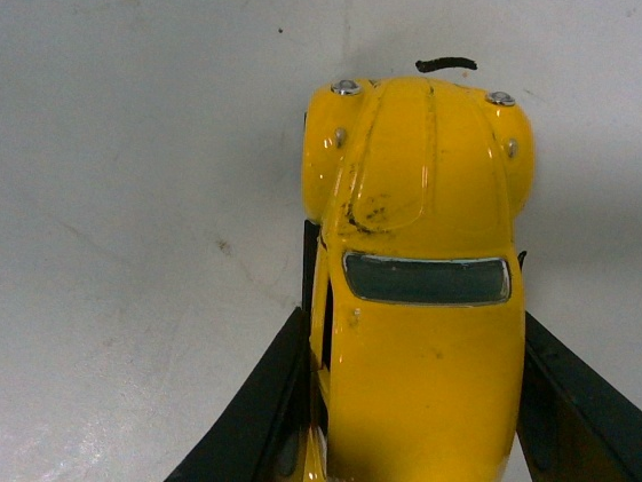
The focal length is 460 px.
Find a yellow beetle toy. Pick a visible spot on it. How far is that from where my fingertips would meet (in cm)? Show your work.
Where the fingertips would meet: at (381, 315), depth ≈ 10.0 cm
Yellow beetle toy: at (420, 277), depth ≈ 7.8 cm
Ahead = object depth − fingertip depth = 7.8 − 10.0 = -2.2 cm
Right of the fingertips ≈ 0.5 cm
Down from the fingertips ≈ -1.1 cm
Total distance = √(ahead² + right² + down²) = √((-2.2)² + 0.5² + (-1.1)²) = 2.5 cm
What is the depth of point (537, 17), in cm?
11.7
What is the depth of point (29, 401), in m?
0.106
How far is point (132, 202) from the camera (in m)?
0.106
